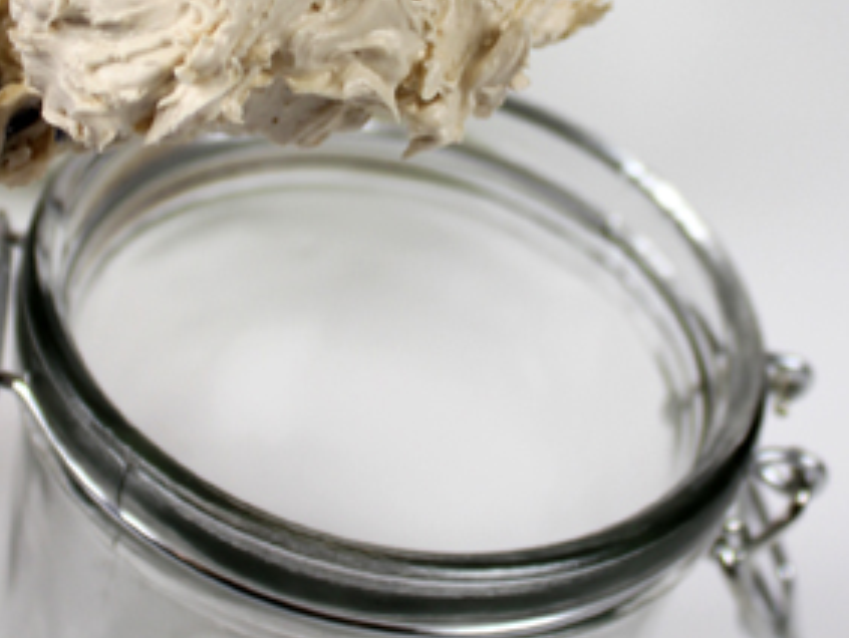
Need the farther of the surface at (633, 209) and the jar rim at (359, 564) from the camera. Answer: surface at (633, 209)
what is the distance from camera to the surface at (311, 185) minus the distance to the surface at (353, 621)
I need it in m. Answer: 0.082
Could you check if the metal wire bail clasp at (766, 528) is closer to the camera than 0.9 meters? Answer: yes
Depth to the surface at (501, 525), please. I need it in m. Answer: 0.421
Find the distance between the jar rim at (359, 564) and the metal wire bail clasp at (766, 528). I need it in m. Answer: 0.075
